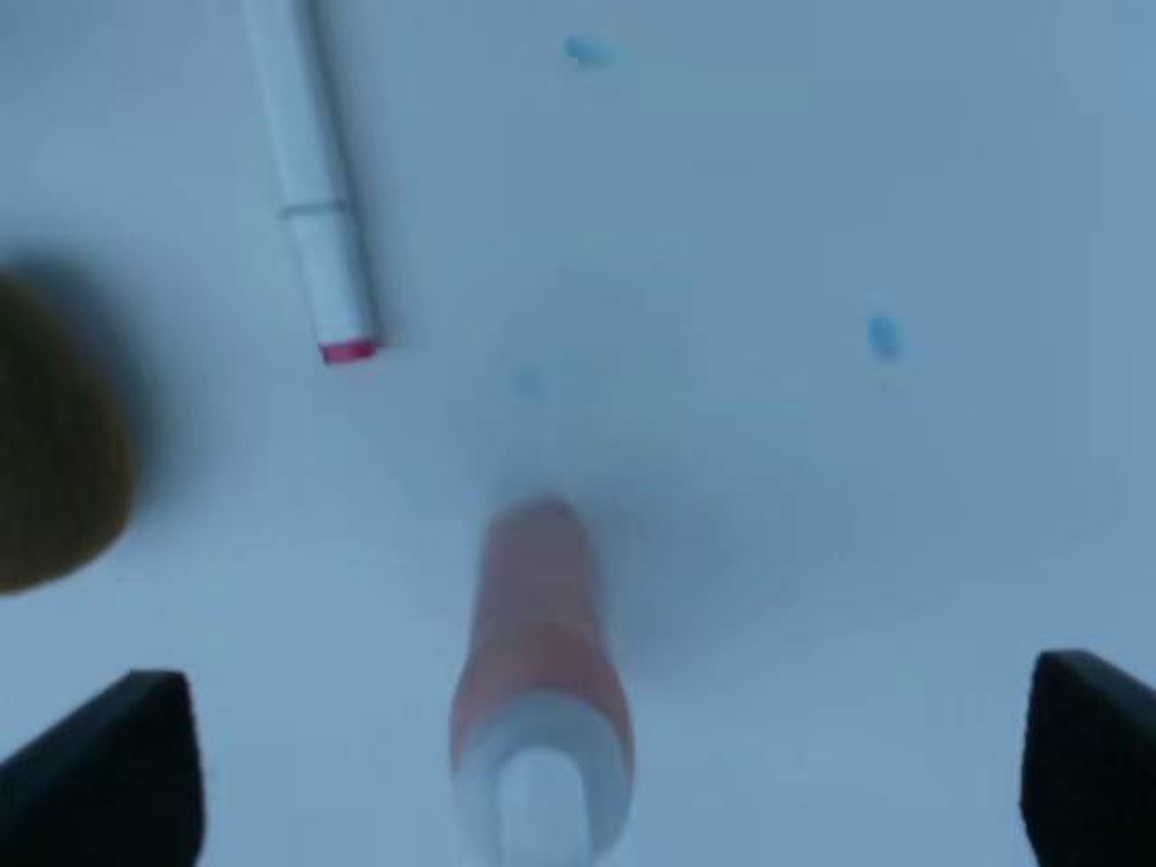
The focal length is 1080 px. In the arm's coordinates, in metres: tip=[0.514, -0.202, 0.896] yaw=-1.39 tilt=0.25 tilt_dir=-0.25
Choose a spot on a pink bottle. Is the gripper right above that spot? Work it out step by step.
Pink bottle: at (539, 678)
Going straight down, the gripper lands at: (525, 456)
Offset right in the image ≈ -0.004 m
Offset up in the image ≈ -0.023 m
Image right, in the arm's axes = (cos(yaw), sin(yaw)) = (cos(-1.39), sin(-1.39)) = (0.180, -0.984)
Image up, in the arm's axes = (-sin(yaw), cos(yaw)) = (0.984, 0.180)
Move = offset right × image right + offset up × image up = -0.004 × (0.180, -0.984) + (-0.023) × (0.984, 0.180) = (-0.023, 0.000) m
Goal = tip + move = (0.514, -0.202) + (-0.023, 0.000) = (0.491, -0.202) m
Distance to move = √((-0.023)² + 0.000²) = 0.023 m
Lined up (within 0.02 m)? 0.023 ≥ 0.02, so no
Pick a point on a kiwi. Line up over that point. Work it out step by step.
Kiwi: at (55, 454)
Going straight down, the gripper lands at: (525, 456)
Offset right in the image ≈ -0.103 m
Offset up in the image ≈ 0.008 m
Image right, in the arm's axes = (cos(yaw), sin(yaw)) = (cos(-1.39), sin(-1.39)) = (0.180, -0.984)
Image up, in the arm's axes = (-sin(yaw), cos(yaw)) = (0.984, 0.180)
Move = offset right × image right + offset up × image up = -0.103 × (0.180, -0.984) + 0.008 × (0.984, 0.180) = (-0.011, 0.103) m
Goal = tip + move = (0.514, -0.202) + (-0.011, 0.103) = (0.503, -0.099) m
Distance to move = √((-0.011)² + 0.103²) = 0.104 m
Lined up already (within 0.02 m)? 0.104 ≥ 0.02, so no
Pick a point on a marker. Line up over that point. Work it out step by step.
Marker: at (311, 181)
Going straight down, the gripper lands at: (525, 456)
Offset right in the image ≈ -0.049 m
Offset up in the image ≈ 0.068 m
Image right, in the arm's axes = (cos(yaw), sin(yaw)) = (cos(-1.39), sin(-1.39)) = (0.180, -0.984)
Image up, in the arm's axes = (-sin(yaw), cos(yaw)) = (0.984, 0.180)
Move = offset right × image right + offset up × image up = -0.049 × (0.180, -0.984) + 0.068 × (0.984, 0.180) = (0.058, 0.060) m
Goal = tip + move = (0.514, -0.202) + (0.058, 0.060) = (0.572, -0.142) m
Distance to move = √(0.058² + 0.060²) = 0.083 m
Lined up already (within 0.02 m)? 0.083 ≥ 0.02, so no
